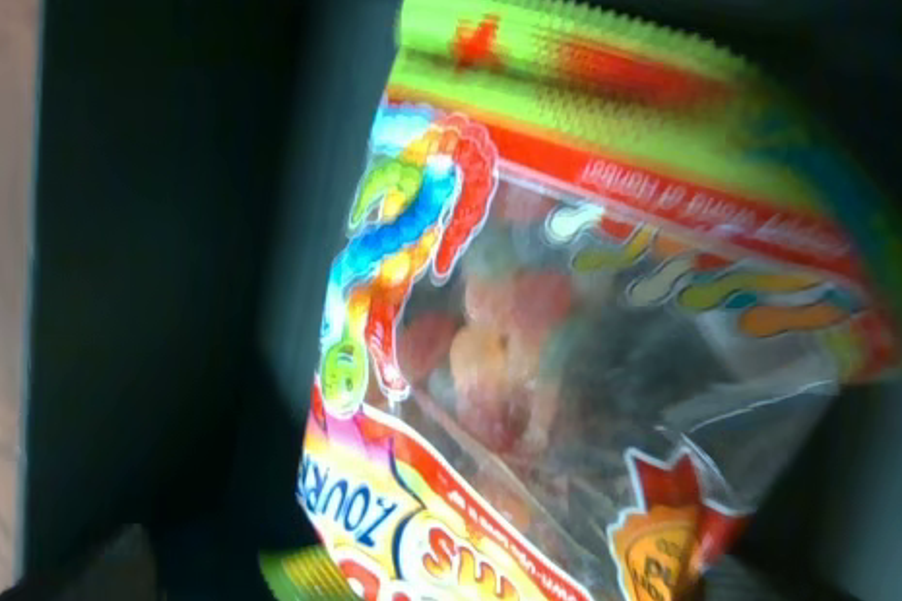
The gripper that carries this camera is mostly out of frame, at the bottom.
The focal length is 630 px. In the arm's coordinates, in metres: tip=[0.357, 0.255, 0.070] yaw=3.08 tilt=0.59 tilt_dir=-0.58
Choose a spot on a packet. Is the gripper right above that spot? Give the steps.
Packet: at (612, 313)
Spot straight below the gripper: (492, 502)
Offset right in the picture ≈ 0.020 m
Offset up in the picture ≈ 0.037 m
Picture right, in the arm's axes = (cos(yaw), sin(yaw)) = (cos(3.08), sin(3.08)) = (-0.998, 0.062)
Picture up, in the arm's axes = (-sin(yaw), cos(yaw)) = (-0.062, -0.998)
Move = offset right × picture right + offset up × picture up = 0.020 × (-0.998, 0.062) + 0.037 × (-0.062, -0.998) = (-0.022, -0.036) m
New position = tip + move = (0.357, 0.255) + (-0.022, -0.036) = (0.335, 0.219) m
Length of the move = √((-0.022)² + (-0.036)²) = 0.042 m
Lined up (within 0.02 m)? 0.042 ≥ 0.02, so no
